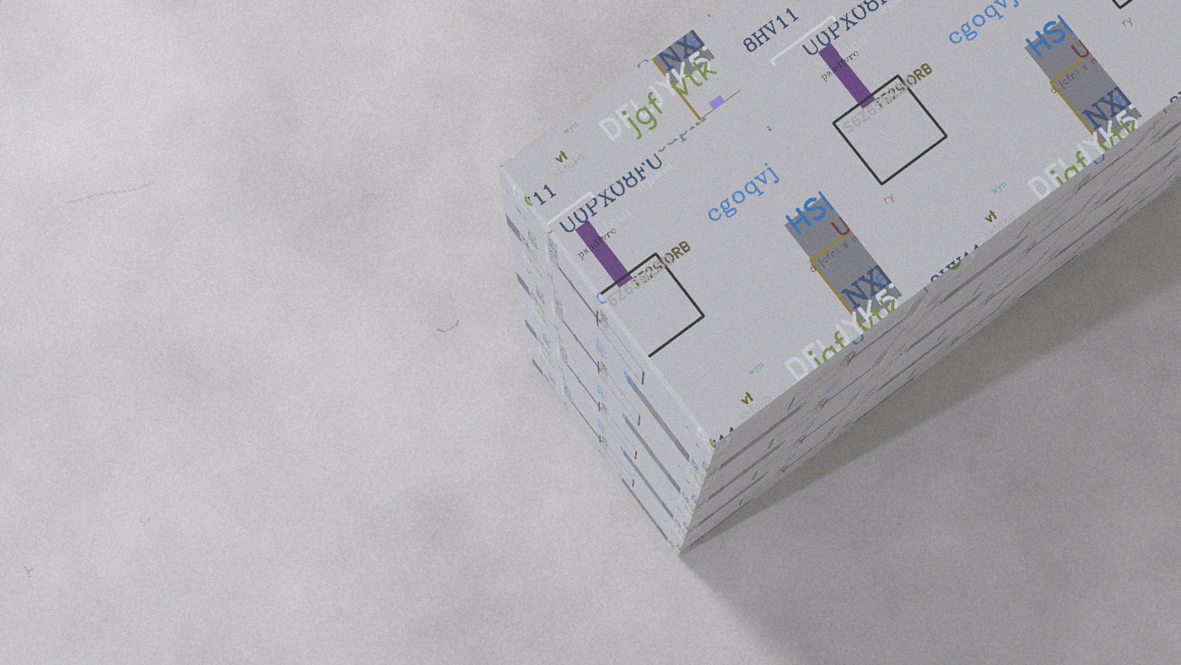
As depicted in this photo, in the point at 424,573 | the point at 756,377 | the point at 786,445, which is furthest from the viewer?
the point at 424,573

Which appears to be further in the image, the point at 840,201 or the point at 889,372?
the point at 889,372

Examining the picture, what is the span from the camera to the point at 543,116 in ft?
1.973

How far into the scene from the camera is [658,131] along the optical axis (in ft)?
1.296

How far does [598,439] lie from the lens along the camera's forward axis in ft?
1.845

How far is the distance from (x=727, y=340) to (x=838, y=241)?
0.98 inches

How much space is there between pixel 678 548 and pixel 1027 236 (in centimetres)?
16.0

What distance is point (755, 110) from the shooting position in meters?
0.396

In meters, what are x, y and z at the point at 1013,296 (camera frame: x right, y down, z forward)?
(0.100, -0.009, 0.561)

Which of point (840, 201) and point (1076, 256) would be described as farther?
point (1076, 256)

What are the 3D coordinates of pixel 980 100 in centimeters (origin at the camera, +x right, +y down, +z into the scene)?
(6.5, -3.9, 39.6)

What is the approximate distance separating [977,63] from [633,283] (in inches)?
2.71

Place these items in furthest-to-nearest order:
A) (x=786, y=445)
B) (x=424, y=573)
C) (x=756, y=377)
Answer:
1. (x=424, y=573)
2. (x=786, y=445)
3. (x=756, y=377)

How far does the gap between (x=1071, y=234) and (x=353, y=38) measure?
19.9 centimetres

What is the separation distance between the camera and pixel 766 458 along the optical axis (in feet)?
1.586

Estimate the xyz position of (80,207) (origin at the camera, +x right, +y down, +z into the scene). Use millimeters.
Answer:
(-129, -32, 598)

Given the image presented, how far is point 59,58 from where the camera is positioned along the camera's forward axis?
60.5cm

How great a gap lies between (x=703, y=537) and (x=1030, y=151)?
205 millimetres

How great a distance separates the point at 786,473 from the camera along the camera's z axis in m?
0.578

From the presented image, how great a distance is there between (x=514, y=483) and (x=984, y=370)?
12.0cm

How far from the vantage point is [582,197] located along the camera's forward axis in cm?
39.3

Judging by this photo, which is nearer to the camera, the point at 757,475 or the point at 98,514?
the point at 757,475

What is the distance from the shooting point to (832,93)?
0.396 meters
